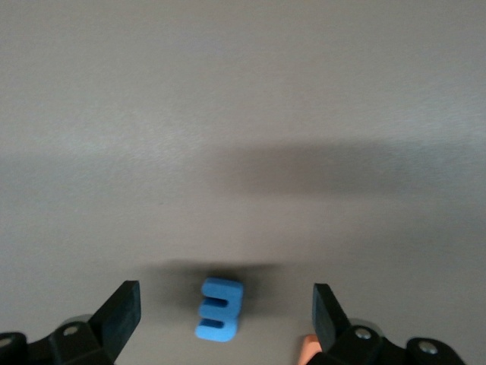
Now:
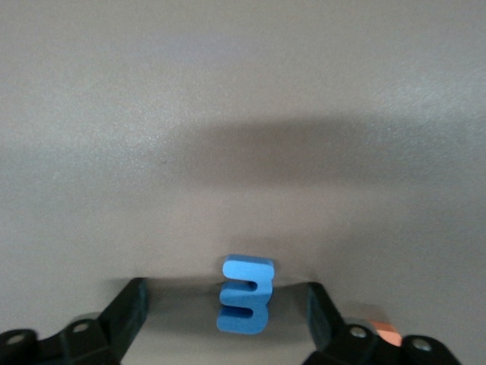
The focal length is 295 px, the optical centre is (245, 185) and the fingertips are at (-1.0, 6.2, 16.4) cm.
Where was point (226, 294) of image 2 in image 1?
[203, 309]
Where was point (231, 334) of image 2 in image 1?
[207, 340]
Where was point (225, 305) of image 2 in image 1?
[203, 317]
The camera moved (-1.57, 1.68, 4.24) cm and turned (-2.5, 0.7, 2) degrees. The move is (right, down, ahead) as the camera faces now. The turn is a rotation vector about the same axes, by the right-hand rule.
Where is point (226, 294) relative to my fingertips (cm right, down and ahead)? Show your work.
In image 1: (203, 309)
Lens distortion: small
With the camera's turn undone = (203, 309) rotated by (2.5, -0.7, -2) degrees = (204, 296)
Shift in x = 204 - 226 = -22 px
Pixels from centre = 204 - 245 = -41 px
Depth = (focal length * move right - pixels from centre * move ahead) / shift = (295 * (-1.57) - (-41) * 4.24) / (-22) = (-463.15 - (-173.84)) / (-22) = -289.31 / (-22) = 13.2 cm
Right of the camera = (x - centre x) * depth / focal length = (226 - 245) * 13.2 / 295 = -0.9 cm
Down from the camera = (y - centre y) * depth / focal length = (294 - 185) * 13.2 / 295 = 4.9 cm
Offset = (right, down, depth) - fingertips = (-0.9, 4.9, 13.2) - (-1.0, 6.2, 16.4) = (0.1, -1.3, -3.2) cm
Between the fingers? maybe
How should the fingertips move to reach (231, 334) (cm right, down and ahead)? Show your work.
In image 1: (207, 340)
Lens distortion: small
With the camera's turn undone = (207, 340) rotated by (2.5, -0.7, -2) degrees = (209, 325)
Shift in x = 209 - 231 = -22 px
Pixels from centre = 209 - 245 = -36 px
Depth = (focal length * move right - pixels from centre * move ahead) / shift = (295 * (-1.57) - (-36) * 4.24) / (-22) = (-463.15 - (-152.64)) / (-22) = -310.51 / (-22) = 14.1 cm
Right of the camera = (x - centre x) * depth / focal length = (231 - 245) * 14.1 / 295 = -0.7 cm
Down from the camera = (y - centre y) * depth / focal length = (334 - 185) * 14.1 / 295 = 7.1 cm
Offset = (right, down, depth) - fingertips = (-0.7, 7.1, 14.1) - (-1.0, 6.2, 16.4) = (0.3, 0.9, -2.3) cm
Between the fingers? yes
